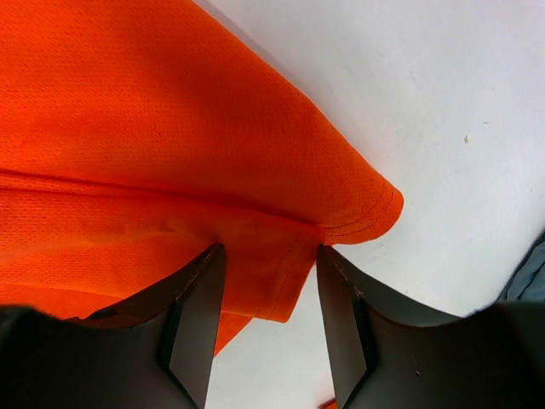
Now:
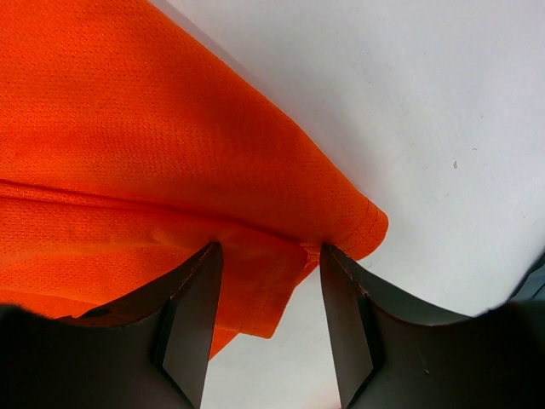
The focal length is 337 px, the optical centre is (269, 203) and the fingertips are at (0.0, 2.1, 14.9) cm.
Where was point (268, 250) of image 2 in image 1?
[283, 233]
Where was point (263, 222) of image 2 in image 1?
[280, 204]
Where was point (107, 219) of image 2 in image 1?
[121, 208]
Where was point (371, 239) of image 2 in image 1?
[388, 217]
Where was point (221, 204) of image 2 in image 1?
[238, 187]
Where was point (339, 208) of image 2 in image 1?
[353, 187]
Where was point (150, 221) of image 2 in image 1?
[165, 209]
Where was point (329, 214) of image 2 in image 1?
[344, 193]
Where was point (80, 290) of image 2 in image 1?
[94, 282]
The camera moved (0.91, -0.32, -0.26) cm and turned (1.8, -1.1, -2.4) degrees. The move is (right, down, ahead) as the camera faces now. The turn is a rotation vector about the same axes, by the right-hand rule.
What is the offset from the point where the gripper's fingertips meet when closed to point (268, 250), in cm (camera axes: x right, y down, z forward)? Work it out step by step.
Match in image 1: (283, 233)
Lens distortion: small
With the camera's turn undone = (283, 233) rotated by (-1.8, 1.1, 2.4) degrees = (288, 244)
Parallax in x = 288 - 268 = 20 px
Pixels from centre = 288 - 269 = 19 px
Depth = (focal length × move right - pixels from centre × move ahead) / parallax = (337 × 0.91 - 19 × (-0.26)) / 20 = (306.67 - (-4.94)) / 20 = 311.61 / 20 = 15.6 cm
Right of the camera = (x - centre x) × depth / focal length = (268 - 269) × 15.6 / 337 = 0.0 cm
Down from the camera = (y - centre y) × depth / focal length = (250 - 203) × 15.6 / 337 = 2.2 cm
Offset = (right, down, depth) - fingertips = (0.0, 2.2, 15.6) - (0.0, 2.1, 14.9) = (0.0, 0.1, 0.7) cm
Between the fingers? yes
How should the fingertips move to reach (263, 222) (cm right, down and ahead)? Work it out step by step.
Match in image 1: (280, 204)
Lens distortion: small
With the camera's turn undone = (280, 204) rotated by (-1.8, 1.1, 2.4) degrees = (286, 215)
Parallax in x = 286 - 263 = 23 px
Pixels from centre = 286 - 269 = 17 px
Depth = (focal length × move right - pixels from centre × move ahead) / parallax = (337 × 0.91 - 17 × (-0.26)) / 23 = (306.67 - (-4.42)) / 23 = 311.09 / 23 = 13.5 cm
Right of the camera = (x - centre x) × depth / focal length = (263 - 269) × 13.5 / 337 = -0.2 cm
Down from the camera = (y - centre y) × depth / focal length = (222 - 203) × 13.5 / 337 = 0.8 cm
Offset = (right, down, depth) - fingertips = (-0.2, 0.8, 13.5) - (0.0, 2.1, 14.9) = (-0.2, -1.3, -1.4) cm
Between the fingers? no
